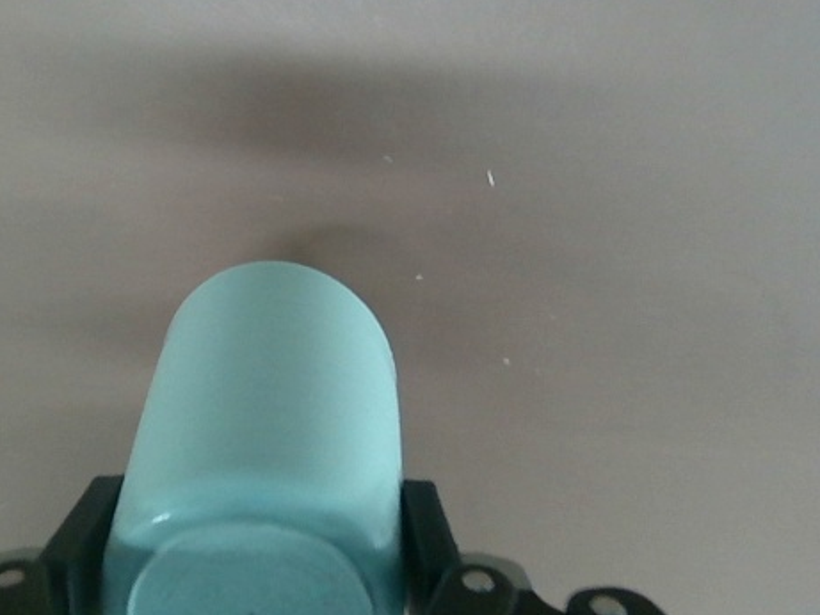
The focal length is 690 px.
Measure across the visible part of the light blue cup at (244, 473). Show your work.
Actual span ~ 5.9 cm
Edges: (127, 473), (401, 473)
Span in pixels = 401 - 127 = 274 px
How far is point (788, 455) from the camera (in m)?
0.308
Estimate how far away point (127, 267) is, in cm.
27.8
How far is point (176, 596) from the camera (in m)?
0.126
